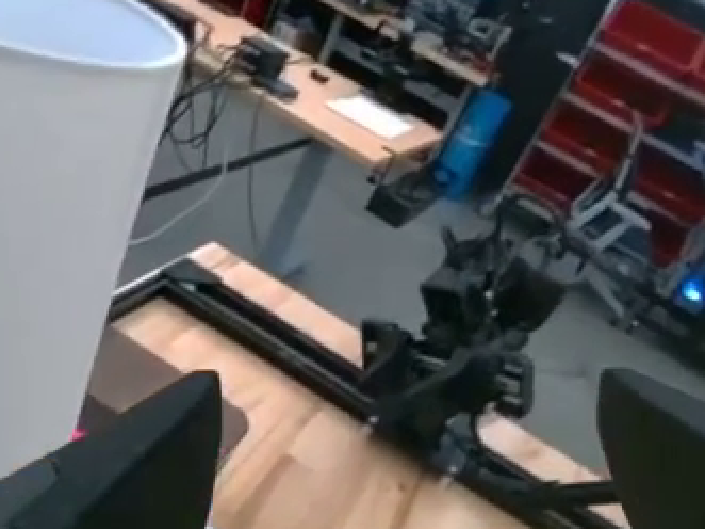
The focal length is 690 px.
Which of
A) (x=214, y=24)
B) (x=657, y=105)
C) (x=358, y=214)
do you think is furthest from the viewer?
(x=657, y=105)

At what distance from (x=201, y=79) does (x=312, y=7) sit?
11.043 ft

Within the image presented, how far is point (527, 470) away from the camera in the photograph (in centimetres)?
86.1

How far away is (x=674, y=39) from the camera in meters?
4.588

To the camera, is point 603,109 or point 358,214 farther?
point 603,109

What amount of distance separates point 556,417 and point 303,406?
2.404m

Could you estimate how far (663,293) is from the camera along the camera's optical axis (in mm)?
4473

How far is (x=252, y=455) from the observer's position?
711 millimetres

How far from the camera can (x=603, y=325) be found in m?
4.172

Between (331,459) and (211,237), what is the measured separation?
88.66 inches

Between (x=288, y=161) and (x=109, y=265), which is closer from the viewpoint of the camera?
(x=109, y=265)

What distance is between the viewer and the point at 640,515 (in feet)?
0.309

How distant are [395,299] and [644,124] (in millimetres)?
2568

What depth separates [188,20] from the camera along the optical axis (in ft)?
7.293

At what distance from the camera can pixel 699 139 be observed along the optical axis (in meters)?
4.567

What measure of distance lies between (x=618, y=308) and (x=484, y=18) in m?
2.292

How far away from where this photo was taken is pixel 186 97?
7.224 ft

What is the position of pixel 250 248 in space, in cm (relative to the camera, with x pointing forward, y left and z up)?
(297.5, 44.0, 6.7)

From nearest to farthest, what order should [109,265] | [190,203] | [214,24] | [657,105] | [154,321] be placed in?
[109,265]
[154,321]
[214,24]
[190,203]
[657,105]

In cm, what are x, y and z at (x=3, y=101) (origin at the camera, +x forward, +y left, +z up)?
(25.0, 12.7, 5.9)

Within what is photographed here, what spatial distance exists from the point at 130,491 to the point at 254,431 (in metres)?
0.696

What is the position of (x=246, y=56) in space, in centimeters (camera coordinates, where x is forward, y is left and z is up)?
(219.7, 33.7, 65.5)
